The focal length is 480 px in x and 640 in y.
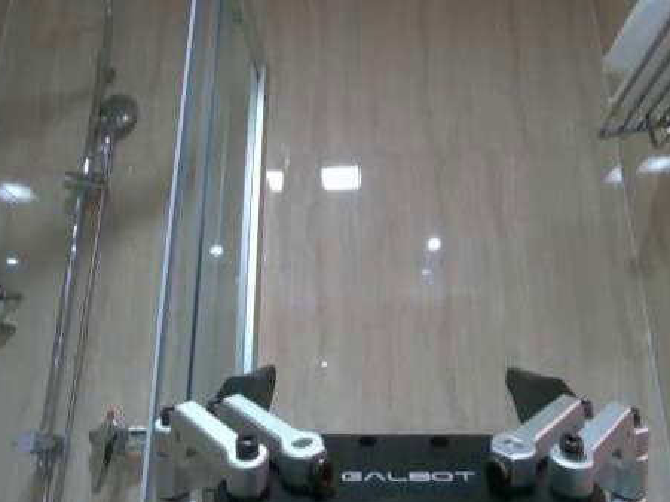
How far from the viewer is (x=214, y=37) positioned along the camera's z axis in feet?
3.668

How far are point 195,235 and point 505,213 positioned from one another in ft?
2.914

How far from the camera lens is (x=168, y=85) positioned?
1.554 m

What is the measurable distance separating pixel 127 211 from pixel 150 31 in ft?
1.570

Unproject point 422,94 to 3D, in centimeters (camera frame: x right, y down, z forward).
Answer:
(27.9, -37.4, 150.2)

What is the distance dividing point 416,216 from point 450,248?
0.123 metres

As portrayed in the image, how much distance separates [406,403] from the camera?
1.291 m

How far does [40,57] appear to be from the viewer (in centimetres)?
161.7

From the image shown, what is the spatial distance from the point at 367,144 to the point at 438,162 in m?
0.221

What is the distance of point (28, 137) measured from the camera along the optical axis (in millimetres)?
1545

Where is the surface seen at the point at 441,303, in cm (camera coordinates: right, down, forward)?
(30.2, 11.0, 134.6)

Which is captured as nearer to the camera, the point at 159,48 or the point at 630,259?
the point at 630,259

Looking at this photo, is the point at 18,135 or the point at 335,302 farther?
the point at 18,135

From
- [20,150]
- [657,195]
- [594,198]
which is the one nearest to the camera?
[657,195]

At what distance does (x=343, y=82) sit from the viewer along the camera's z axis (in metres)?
1.529

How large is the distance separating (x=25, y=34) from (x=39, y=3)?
97 millimetres

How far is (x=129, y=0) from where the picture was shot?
1642mm

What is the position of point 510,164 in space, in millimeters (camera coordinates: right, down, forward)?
(534, -199, 1429)

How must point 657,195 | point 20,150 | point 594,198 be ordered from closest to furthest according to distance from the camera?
1. point 657,195
2. point 594,198
3. point 20,150

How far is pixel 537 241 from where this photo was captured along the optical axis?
1.368 metres

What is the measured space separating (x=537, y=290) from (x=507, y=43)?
0.625 m

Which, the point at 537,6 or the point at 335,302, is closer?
the point at 335,302

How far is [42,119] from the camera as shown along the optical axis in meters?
1.556
